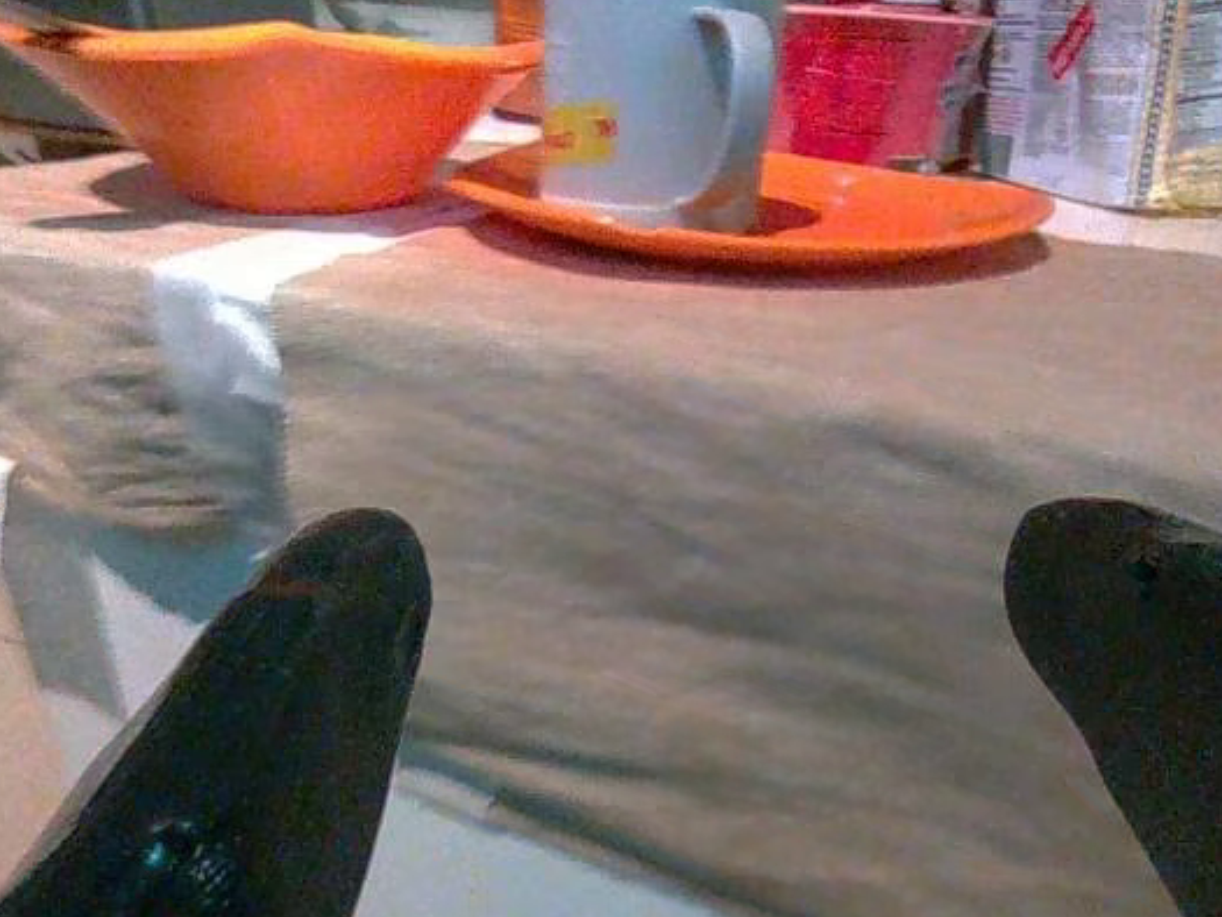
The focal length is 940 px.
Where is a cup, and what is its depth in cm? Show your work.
Location: (664, 47)
Endpoints: (544, 85), (772, 100)
Size in the image = sqrt((772 - 544)**2 + (100 - 85)**2) = 228 px
Real size ~ 7.4 cm
Distance = focal length * real size / size in the image = 940 * 7.4 / 228 = 30.5 cm
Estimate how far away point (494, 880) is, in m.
0.362
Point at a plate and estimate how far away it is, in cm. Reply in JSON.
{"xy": [829, 215], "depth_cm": 37.7}
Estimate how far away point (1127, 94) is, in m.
0.452
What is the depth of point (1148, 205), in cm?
46.4
